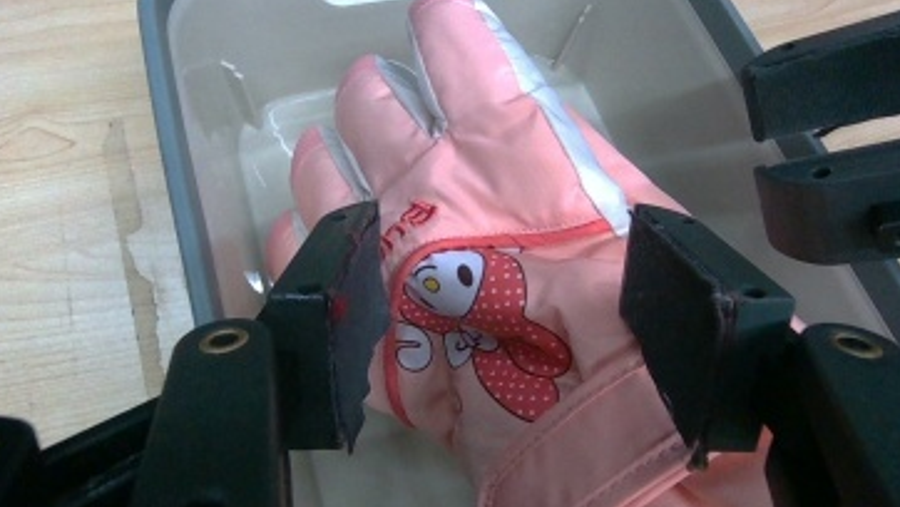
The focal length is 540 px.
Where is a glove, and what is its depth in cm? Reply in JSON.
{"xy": [508, 369], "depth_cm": 11.0}
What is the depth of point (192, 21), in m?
0.18
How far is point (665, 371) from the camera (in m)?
0.08
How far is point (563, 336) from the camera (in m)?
0.10
